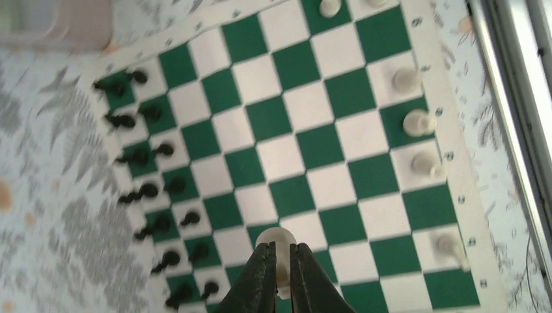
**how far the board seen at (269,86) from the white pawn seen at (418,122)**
129 mm

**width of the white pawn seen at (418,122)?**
26 mm

